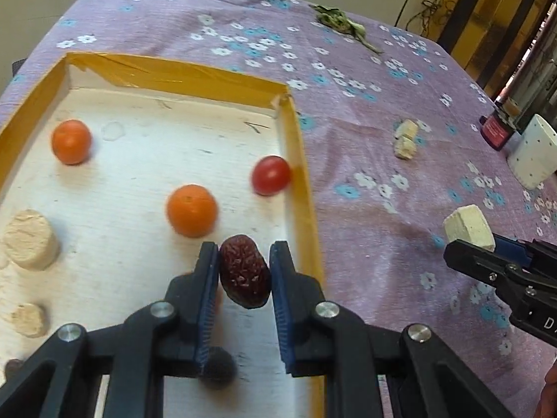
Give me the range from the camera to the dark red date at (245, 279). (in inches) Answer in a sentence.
The dark red date at (245, 279) is at a depth of 4.1 in.
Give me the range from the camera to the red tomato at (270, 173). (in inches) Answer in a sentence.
The red tomato at (270, 173) is at a depth of 9.1 in.
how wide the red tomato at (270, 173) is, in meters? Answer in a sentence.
The width across the red tomato at (270, 173) works out to 0.030 m.
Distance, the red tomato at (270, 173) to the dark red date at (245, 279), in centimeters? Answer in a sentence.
The Euclidean distance from the red tomato at (270, 173) to the dark red date at (245, 279) measures 13.4 cm.
